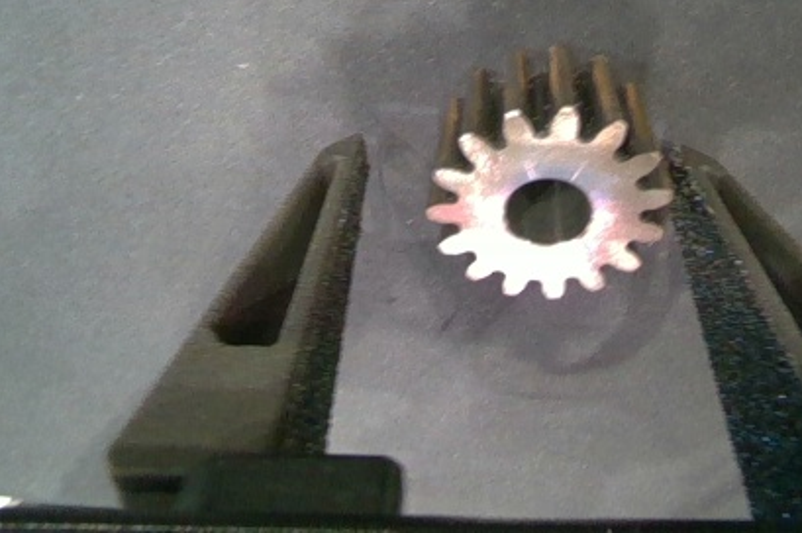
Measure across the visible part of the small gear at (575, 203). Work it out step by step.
Physical size ≈ 3.4 cm
Endpoints: (451, 192), (650, 210)
Size in pixels = sqrt((650 - 451)^2 + (210 - 192)^2) = 200 px
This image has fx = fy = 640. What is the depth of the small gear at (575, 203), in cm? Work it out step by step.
Distance from the camera = focal length * physical size / size in pixels = 640 * 3.4 / 200 = 10.9 cm
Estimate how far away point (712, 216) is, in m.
0.101
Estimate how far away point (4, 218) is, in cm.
15.2
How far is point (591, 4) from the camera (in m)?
0.113
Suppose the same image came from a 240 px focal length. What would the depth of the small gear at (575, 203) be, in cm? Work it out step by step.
Distance from the camera = focal length * physical size / size in pixels = 240 * 3.4 / 200 = 4.1 cm
